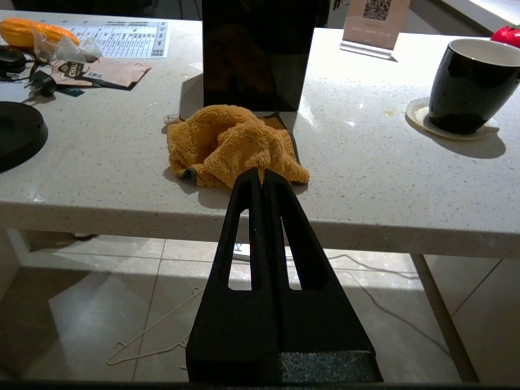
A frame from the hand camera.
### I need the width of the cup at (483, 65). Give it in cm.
Around 8.5cm.

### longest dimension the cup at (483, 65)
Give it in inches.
Around 4.7in.

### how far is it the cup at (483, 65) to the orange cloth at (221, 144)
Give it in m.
Around 0.314m.

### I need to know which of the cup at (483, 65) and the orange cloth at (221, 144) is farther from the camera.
The cup.

